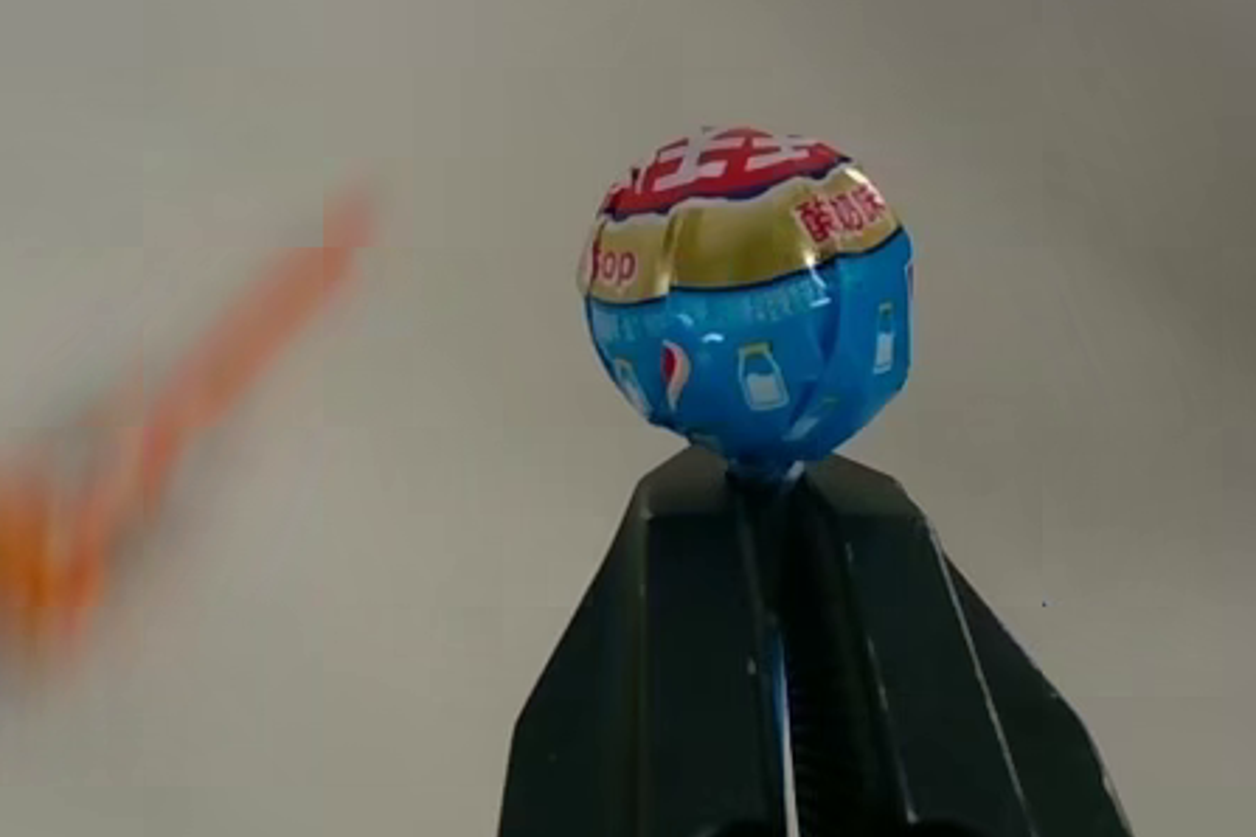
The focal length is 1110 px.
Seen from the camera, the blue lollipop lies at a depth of 0.08 metres.
